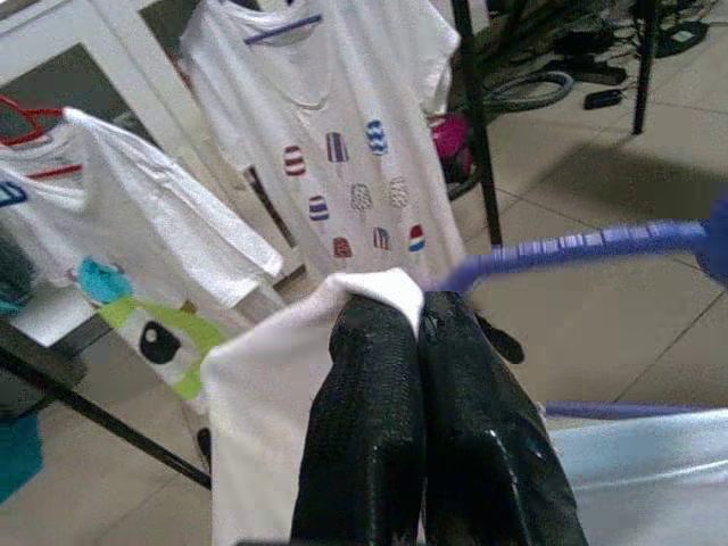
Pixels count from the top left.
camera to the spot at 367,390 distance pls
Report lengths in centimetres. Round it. 6 cm
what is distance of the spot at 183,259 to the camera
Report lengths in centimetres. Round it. 57 cm
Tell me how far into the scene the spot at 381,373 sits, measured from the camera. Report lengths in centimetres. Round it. 7 cm
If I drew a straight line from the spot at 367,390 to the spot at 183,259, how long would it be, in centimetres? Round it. 56 cm
